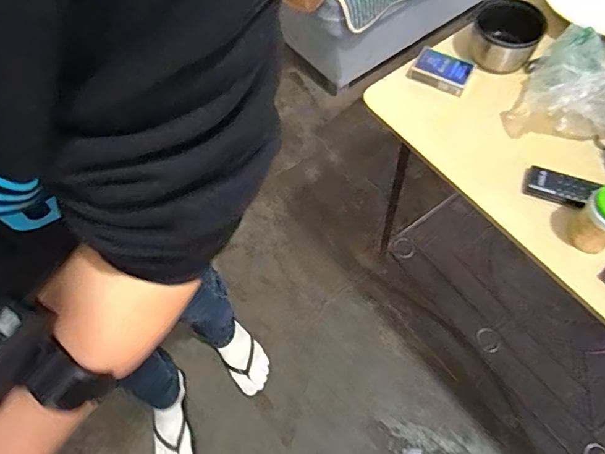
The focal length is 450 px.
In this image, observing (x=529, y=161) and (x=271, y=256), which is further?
(x=271, y=256)

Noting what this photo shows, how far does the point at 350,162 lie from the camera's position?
1.402 meters

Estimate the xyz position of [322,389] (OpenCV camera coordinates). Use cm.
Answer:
(5.1, 40.0, 110.9)

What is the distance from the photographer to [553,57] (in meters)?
0.621

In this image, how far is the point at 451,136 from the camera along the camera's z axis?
2.133 ft

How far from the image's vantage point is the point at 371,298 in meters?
1.200

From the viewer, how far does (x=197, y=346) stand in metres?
1.156

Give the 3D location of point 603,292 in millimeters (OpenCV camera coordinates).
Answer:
(364, 80, 526)

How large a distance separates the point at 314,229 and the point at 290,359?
0.370 metres

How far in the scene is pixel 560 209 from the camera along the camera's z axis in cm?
57.9

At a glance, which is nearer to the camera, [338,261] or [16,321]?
[16,321]

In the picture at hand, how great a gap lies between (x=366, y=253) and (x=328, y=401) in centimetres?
40.0

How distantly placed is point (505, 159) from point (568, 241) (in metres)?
0.141

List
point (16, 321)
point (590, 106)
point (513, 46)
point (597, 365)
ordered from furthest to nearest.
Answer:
point (597, 365) → point (513, 46) → point (590, 106) → point (16, 321)

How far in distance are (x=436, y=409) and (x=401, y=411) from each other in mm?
82

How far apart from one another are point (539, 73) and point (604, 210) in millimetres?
259

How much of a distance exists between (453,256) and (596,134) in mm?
571

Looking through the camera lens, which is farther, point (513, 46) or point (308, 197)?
point (308, 197)

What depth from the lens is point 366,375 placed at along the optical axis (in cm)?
111.2

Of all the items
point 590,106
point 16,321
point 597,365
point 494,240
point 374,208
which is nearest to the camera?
point 16,321

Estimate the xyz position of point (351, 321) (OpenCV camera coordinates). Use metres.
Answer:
(0.130, 0.250, 1.179)

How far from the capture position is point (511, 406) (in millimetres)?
1017

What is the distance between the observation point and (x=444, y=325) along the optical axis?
3.678ft
